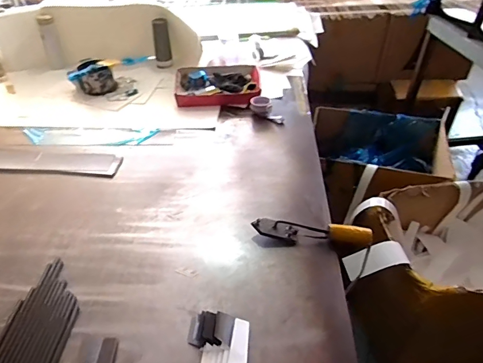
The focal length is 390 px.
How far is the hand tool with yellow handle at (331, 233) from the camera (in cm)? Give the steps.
Edge pixels: (254, 229), (372, 240)
Physical span ≈ 27.8 cm
Span in the image = √((372 - 254)² + (240 - 229)²) = 119 px
Distance = focal length · physical span / span in the image = 390 · 27.8 / 119 = 91.1 cm
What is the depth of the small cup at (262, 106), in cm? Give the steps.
Edge pixels: (249, 106), (272, 106)
Physical span ≈ 7.8 cm
Span in the image = 272 - 249 = 23 px
Distance = focal length · physical span / span in the image = 390 · 7.8 / 23 = 132.3 cm
